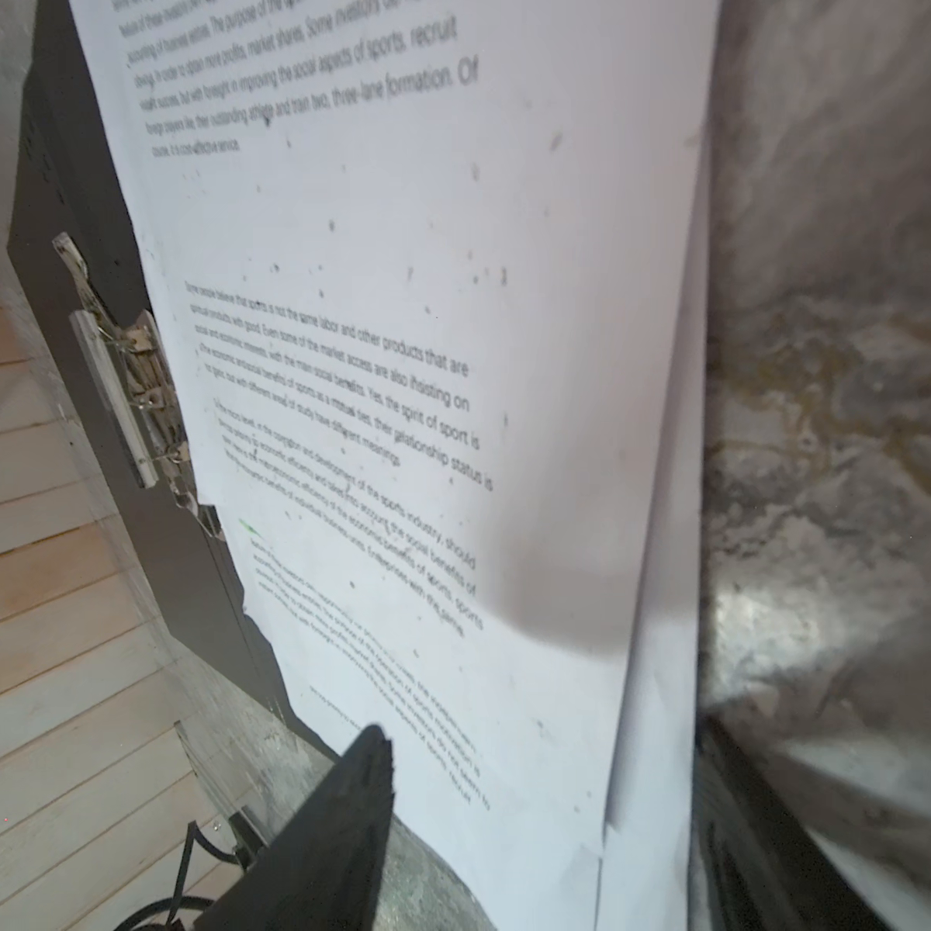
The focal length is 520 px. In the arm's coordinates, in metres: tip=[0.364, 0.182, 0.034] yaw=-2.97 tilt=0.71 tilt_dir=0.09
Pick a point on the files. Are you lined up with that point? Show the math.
Files: pixel (410, 385)
Going straight down, the gripper lands at: (592, 689)
Offset right in the picture ~ -0.045 m
Offset up in the picture ~ 0.052 m
Picture right, in the arm's axes = (cos(yaw), sin(yaw)) = (cos(-2.97), sin(-2.97)) = (-0.985, -0.171)
Picture up, in the arm's axes = (-sin(yaw), cos(yaw)) = (0.171, -0.985)
Move = offset right * picture right + offset up * picture up = -0.045 * (-0.985, -0.171) + 0.052 * (0.171, -0.985) = (0.053, -0.044) m
Goal = tip + move = (0.364, 0.182) + (0.053, -0.044) = (0.417, 0.138) m
Length of the move = sqrt(0.053**2 + (-0.044)**2) = 0.069 m
Lined up (within 0.02 m)? 0.069 >= 0.02, so no
